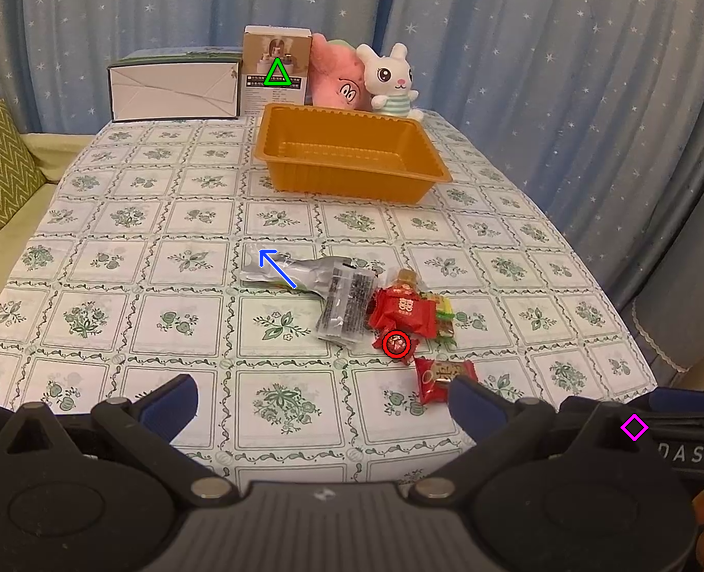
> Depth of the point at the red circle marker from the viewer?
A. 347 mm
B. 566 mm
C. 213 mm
A
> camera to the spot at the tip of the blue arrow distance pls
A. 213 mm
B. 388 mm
B
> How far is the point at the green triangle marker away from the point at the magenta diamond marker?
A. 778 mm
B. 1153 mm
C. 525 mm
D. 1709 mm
A
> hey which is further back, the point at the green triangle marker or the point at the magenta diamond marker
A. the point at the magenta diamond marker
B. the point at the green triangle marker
B
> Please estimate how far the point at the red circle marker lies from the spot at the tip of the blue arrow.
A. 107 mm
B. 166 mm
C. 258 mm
B
